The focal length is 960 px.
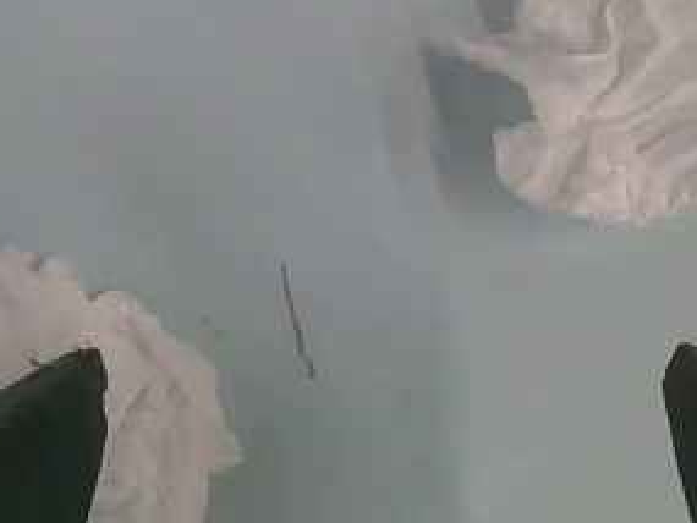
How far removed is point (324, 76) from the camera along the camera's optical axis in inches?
8.56

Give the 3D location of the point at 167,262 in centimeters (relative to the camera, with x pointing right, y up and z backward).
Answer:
(-3.9, 0.0, -20.8)

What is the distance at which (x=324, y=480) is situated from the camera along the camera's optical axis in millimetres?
199

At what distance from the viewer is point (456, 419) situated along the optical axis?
202mm

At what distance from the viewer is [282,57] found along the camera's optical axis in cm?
21.8

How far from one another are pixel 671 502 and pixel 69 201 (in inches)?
5.68

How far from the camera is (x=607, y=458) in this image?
0.200 meters

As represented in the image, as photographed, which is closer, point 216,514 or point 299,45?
point 216,514

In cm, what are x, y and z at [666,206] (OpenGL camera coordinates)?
(6.6, 1.1, -19.6)

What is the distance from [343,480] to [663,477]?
0.068m

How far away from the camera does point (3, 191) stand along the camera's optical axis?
8.34 inches

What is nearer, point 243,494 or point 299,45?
point 243,494

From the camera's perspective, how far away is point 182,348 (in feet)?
0.671

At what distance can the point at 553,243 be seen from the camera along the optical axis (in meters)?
0.209

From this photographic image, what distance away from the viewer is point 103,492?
0.198 metres

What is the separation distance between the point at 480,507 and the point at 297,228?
71 millimetres

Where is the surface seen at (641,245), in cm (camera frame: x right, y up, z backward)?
(6.5, 0.4, -20.9)

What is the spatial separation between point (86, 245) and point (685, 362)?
5.02 inches

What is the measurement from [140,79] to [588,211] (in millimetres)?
103

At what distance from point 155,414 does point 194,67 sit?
3.06 inches
